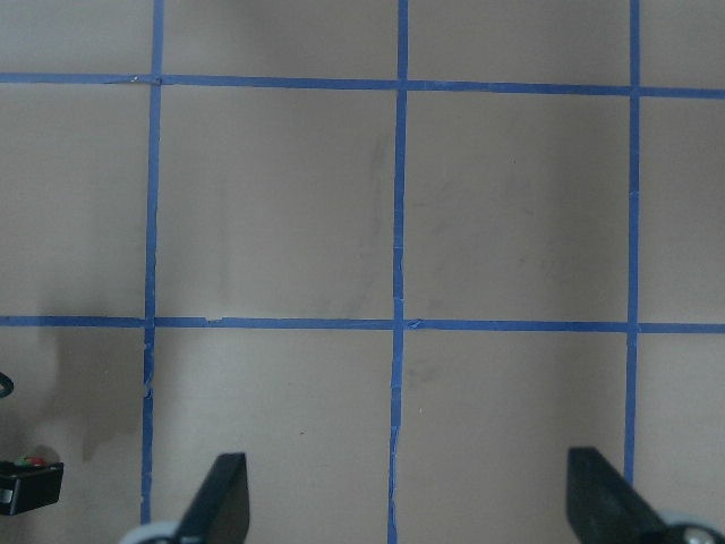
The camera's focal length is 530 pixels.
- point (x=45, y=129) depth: 51.1 centimeters
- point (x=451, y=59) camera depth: 52.3 centimeters
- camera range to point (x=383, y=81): 52.1 centimeters
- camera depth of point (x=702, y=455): 53.3 centimeters
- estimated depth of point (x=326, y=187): 52.0 centimeters
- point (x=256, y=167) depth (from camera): 51.8 centimeters
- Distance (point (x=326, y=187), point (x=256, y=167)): 7.2 centimeters
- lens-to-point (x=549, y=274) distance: 52.7 centimeters
